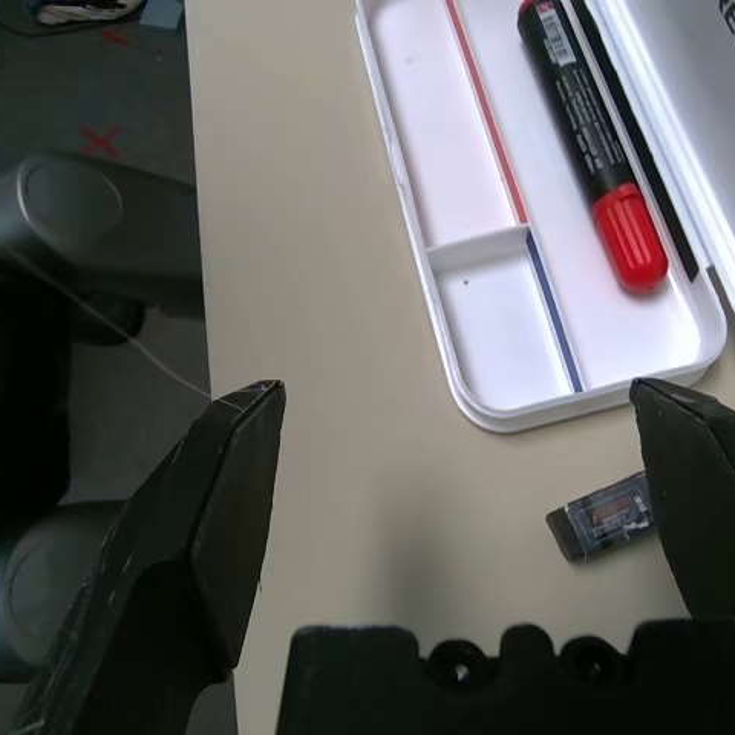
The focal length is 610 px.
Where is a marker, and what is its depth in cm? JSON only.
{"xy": [568, 84], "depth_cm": 21.6}
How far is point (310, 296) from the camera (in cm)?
21.9
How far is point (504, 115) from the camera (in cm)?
23.0
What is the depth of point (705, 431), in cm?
9.5
